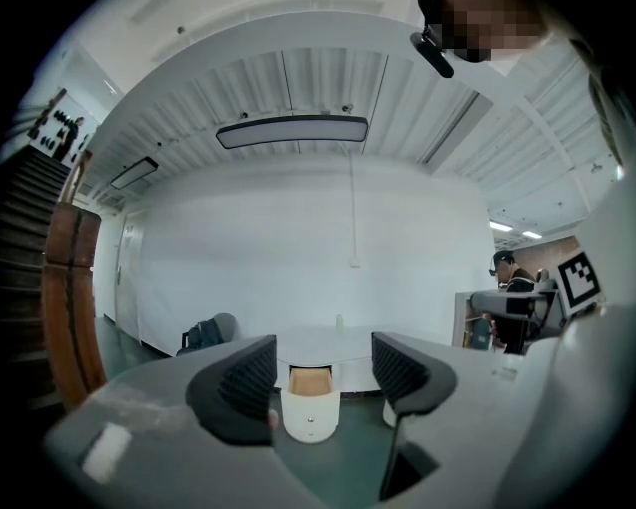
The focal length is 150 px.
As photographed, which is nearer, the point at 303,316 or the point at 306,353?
the point at 306,353

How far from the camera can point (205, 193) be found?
1.52 meters

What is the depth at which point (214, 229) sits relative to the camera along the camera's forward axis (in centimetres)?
142.7

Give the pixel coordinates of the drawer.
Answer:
(309, 401)

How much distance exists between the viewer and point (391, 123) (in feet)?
3.42

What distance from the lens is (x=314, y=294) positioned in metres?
1.28

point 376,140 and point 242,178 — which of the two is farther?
point 242,178

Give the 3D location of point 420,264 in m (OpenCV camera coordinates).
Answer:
(0.988, 0.095, 1.285)

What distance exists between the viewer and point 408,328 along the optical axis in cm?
116.1

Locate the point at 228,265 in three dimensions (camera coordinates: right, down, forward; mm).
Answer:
(-876, 106, 1354)

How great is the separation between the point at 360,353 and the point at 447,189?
2.03 meters

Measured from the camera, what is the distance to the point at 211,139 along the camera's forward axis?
1.21m

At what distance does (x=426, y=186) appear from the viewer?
1428 millimetres

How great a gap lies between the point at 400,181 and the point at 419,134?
0.54m

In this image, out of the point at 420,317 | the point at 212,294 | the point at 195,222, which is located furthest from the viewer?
the point at 195,222

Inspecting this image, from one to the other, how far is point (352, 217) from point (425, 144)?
1171 millimetres

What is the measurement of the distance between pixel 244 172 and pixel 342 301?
1754 millimetres

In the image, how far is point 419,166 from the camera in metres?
1.48
